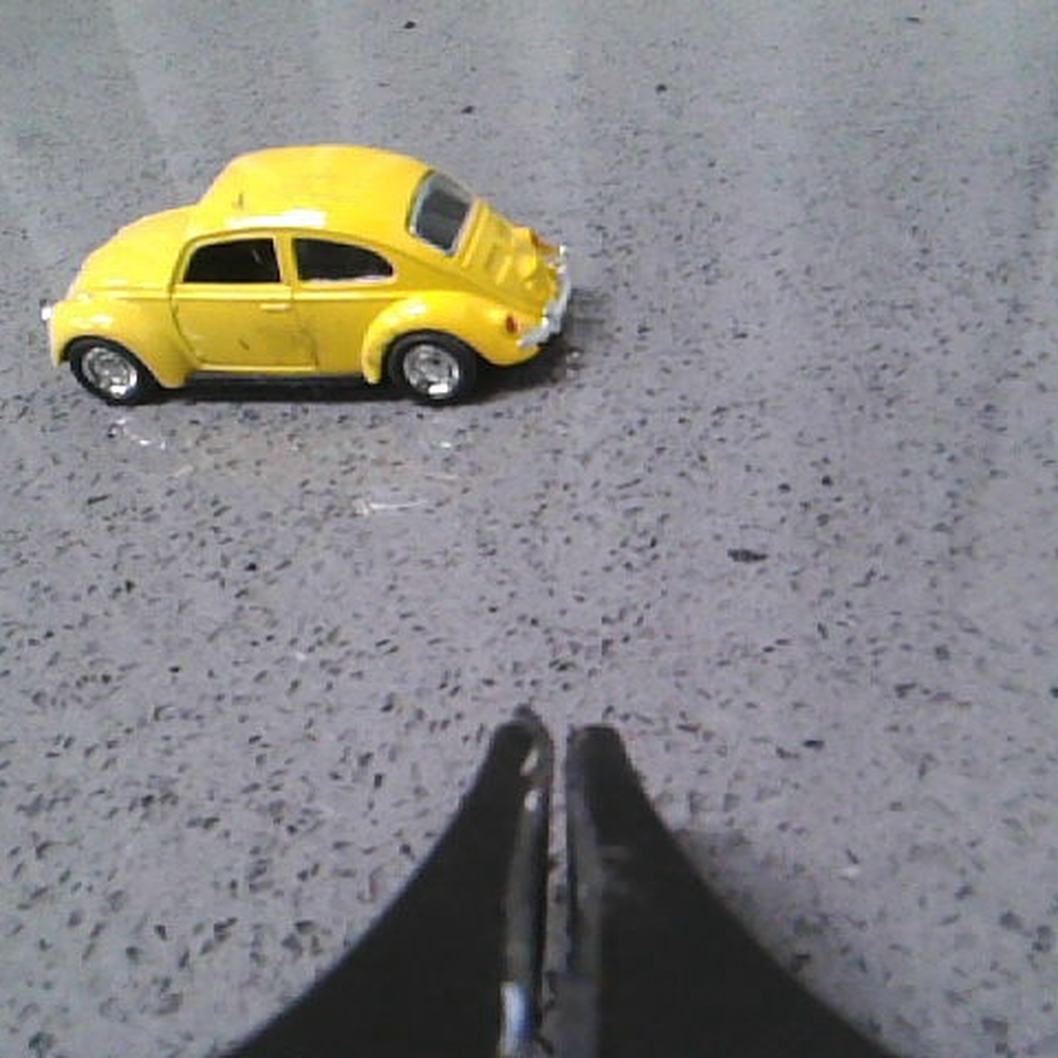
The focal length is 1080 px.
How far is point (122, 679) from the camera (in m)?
0.174
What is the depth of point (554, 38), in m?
0.377
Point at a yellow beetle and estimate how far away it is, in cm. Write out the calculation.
Pixel: (325, 263)
Opposite edges: (80, 274), (567, 274)
Size in pixels = 567 - 80 = 487 px
Actual size ~ 10.1 cm
Depth = focal length * actual size / size in pixels = 1080 * 10.1 / 487 = 22.4 cm
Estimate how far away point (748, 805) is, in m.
0.144
